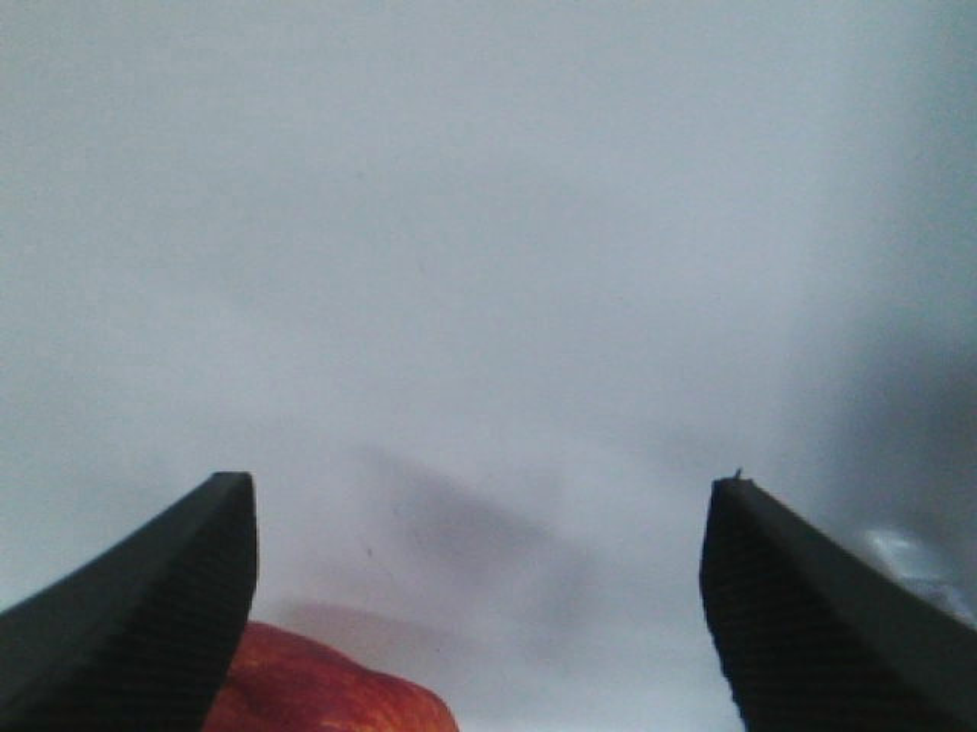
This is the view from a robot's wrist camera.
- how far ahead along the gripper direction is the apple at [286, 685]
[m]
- About 0.029 metres.
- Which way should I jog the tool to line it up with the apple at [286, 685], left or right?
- Should be left.
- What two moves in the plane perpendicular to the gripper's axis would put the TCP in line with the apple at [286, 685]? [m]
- You'd move 0.044 metres left and 0.061 metres down.
